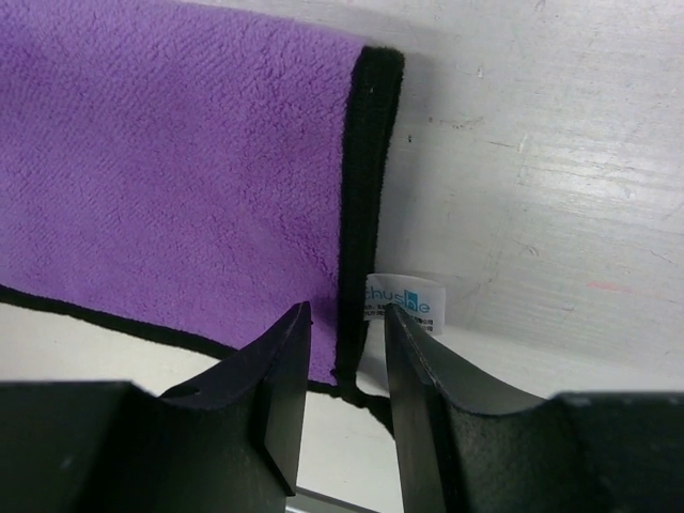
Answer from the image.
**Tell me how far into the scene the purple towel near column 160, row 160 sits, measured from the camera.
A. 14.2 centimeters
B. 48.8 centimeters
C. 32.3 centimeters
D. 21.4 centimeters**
A.

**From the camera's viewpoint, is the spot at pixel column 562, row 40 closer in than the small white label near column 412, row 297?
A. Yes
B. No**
A.

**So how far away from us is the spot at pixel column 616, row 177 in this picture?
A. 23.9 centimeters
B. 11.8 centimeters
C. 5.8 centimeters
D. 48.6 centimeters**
B.

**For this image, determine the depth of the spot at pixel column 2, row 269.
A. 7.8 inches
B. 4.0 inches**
A.

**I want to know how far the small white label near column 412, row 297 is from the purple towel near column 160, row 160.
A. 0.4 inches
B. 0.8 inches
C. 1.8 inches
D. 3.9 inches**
D.

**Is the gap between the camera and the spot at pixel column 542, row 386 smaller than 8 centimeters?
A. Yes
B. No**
B.

